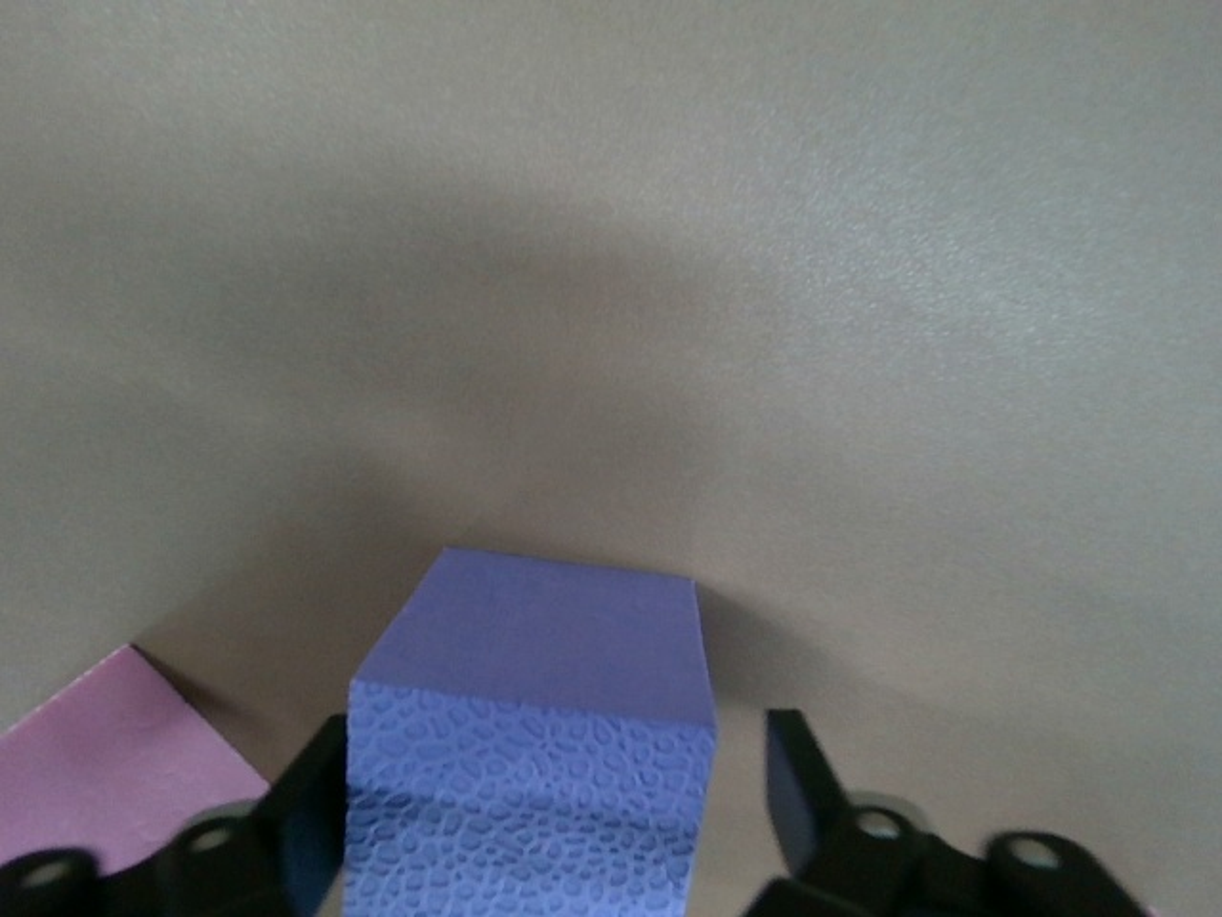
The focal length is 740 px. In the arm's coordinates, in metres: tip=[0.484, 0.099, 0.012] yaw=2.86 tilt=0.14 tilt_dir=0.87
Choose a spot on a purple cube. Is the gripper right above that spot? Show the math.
Purple cube: pixel (537, 738)
Where the gripper would land: (567, 730)
Offset right in the picture: about 0.000 m
Offset up in the picture: about 0.023 m
Picture right, in the arm's axes = (cos(yaw), sin(yaw)) = (cos(2.86), sin(2.86)) = (-0.961, 0.278)
Picture up, in the arm's axes = (-sin(yaw), cos(yaw)) = (-0.278, -0.961)
Move = offset right * picture right + offset up * picture up = 0.000 * (-0.961, 0.278) + 0.023 * (-0.278, -0.961) = (-0.006, -0.022) m
Goal = tip + move = (0.484, 0.099) + (-0.006, -0.022) = (0.478, 0.077) m
Length of the move = sqrt((-0.006)^2 + (-0.022)^2) = 0.023 m
Lined up (within 0.02 m)? 0.023 >= 0.02, so no
